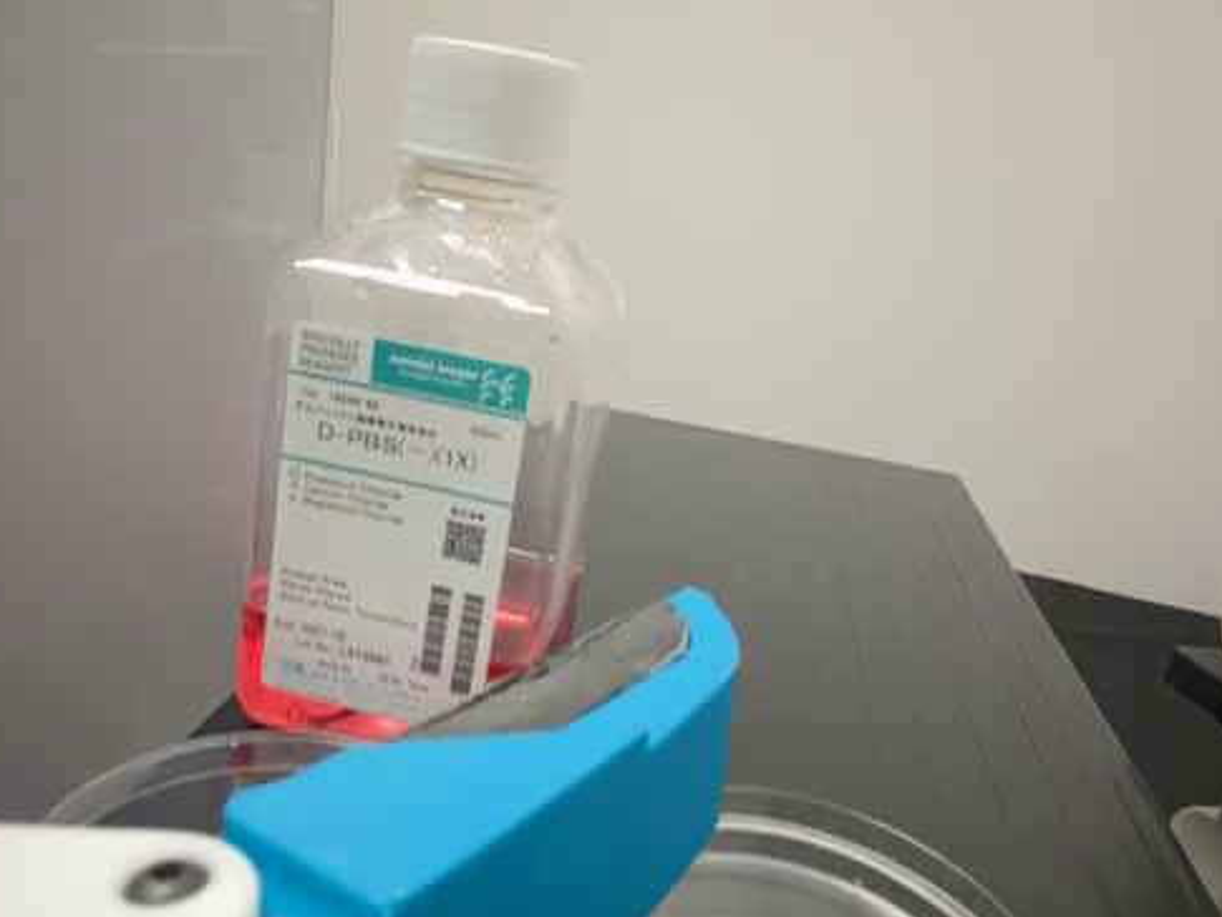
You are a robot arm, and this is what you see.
The lid seen at (482, 104) length? 3.7 centimeters
Could you tell me whether the lid seen at (482, 104) would fit into a gap 6.1 centimeters wide? yes
Need depth of the lid seen at (482, 104) from the camera. 24.5 centimeters
